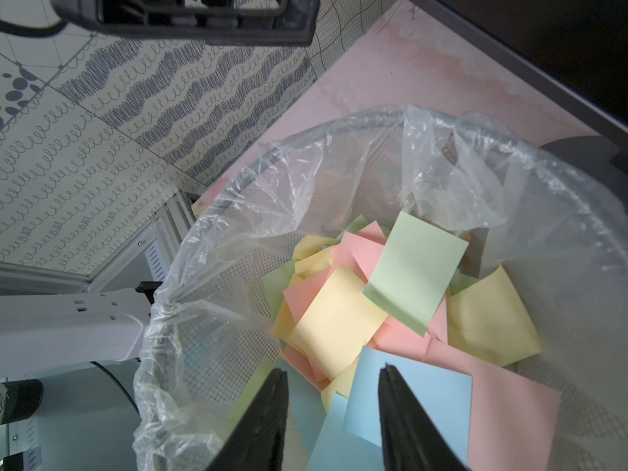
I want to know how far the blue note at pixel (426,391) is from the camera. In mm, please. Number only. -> 164
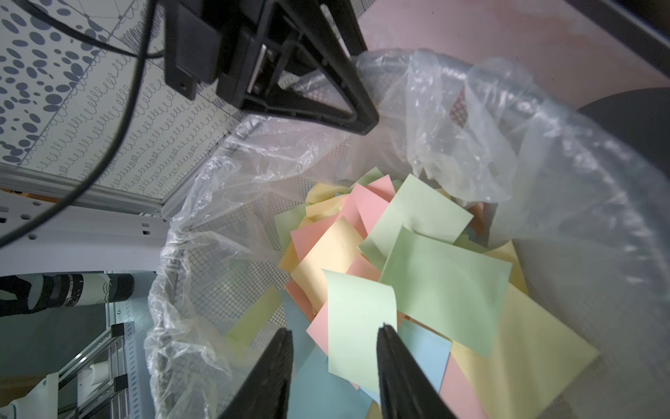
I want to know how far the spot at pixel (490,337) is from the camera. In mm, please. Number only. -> 132
